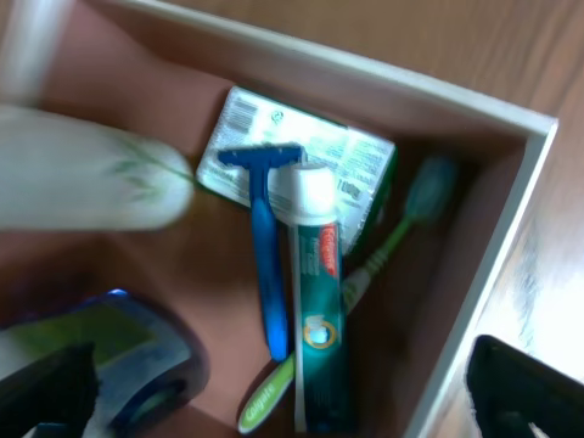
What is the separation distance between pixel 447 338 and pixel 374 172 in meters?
0.085

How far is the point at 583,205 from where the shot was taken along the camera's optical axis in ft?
0.634

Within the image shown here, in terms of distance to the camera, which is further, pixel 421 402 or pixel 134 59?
pixel 134 59

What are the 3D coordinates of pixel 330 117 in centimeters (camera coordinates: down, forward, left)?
(-5.1, 20.1, -1.9)

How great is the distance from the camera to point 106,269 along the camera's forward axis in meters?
0.244

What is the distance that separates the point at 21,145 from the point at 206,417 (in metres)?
0.186

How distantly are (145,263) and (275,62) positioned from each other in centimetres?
15.0

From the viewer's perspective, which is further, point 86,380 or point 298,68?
point 298,68

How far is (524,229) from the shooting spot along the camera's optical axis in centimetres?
19.9

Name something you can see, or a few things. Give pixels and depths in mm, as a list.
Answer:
- green-and-white packet (351, 153): 189 mm
- container (436, 108): 131 mm
- green toothbrush (382, 254): 208 mm
- white tube (16, 164): 106 mm
- toothpaste tube (316, 303): 184 mm
- blue razor (270, 263): 198 mm

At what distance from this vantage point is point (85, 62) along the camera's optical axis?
0.189 meters

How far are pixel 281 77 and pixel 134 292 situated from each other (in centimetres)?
15.8

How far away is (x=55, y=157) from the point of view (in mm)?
120

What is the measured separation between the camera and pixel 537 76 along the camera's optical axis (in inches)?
7.80

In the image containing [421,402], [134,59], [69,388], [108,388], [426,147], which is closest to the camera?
[69,388]

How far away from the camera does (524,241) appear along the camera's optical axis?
0.198 m

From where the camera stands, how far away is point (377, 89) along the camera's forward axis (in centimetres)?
13.5

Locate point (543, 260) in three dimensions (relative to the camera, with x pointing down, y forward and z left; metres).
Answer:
(0.020, 0.197, -0.122)
